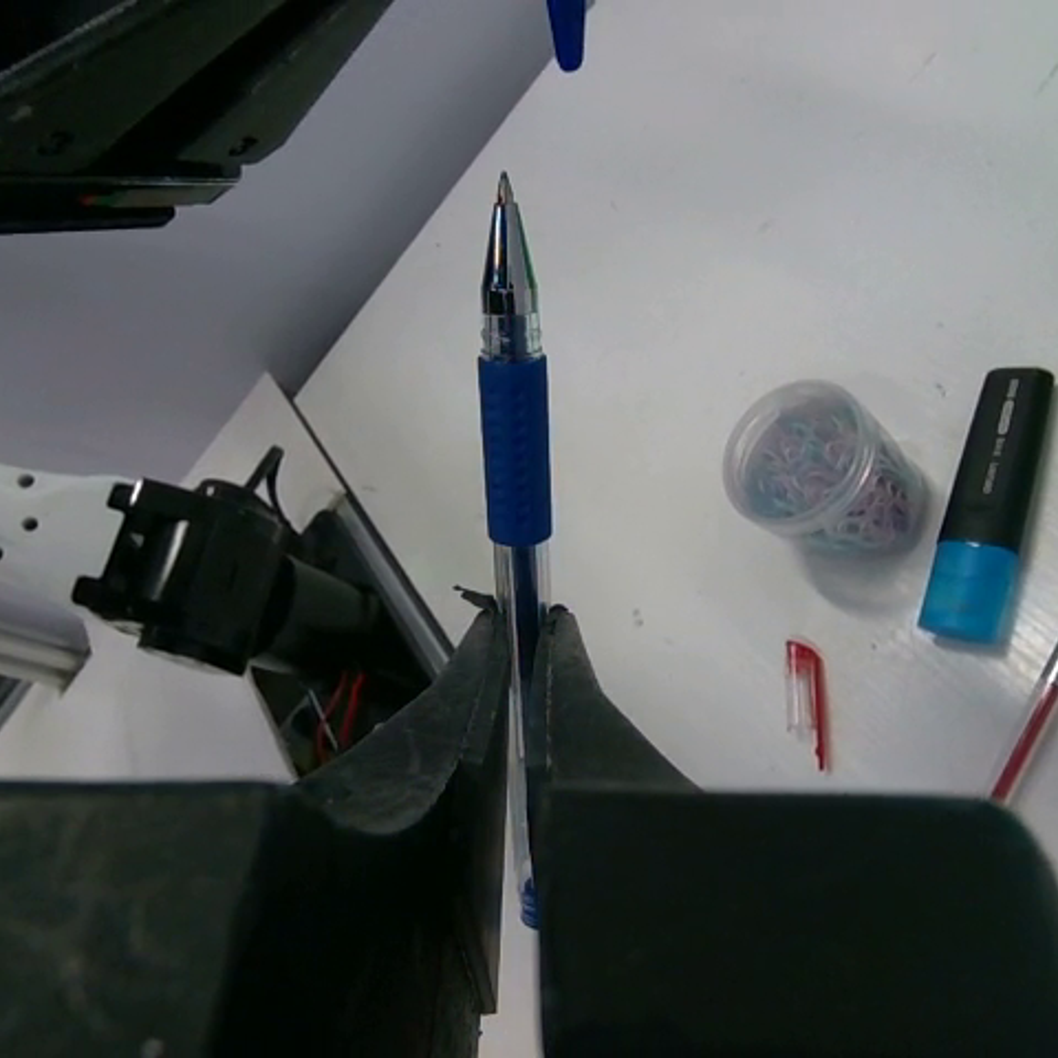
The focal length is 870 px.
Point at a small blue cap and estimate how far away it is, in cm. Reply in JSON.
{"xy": [970, 589], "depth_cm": 29.7}
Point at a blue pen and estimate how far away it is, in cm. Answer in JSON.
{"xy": [510, 362], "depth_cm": 12.7}
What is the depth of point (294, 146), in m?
0.624
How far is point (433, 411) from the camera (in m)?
0.556
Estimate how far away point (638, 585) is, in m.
0.403
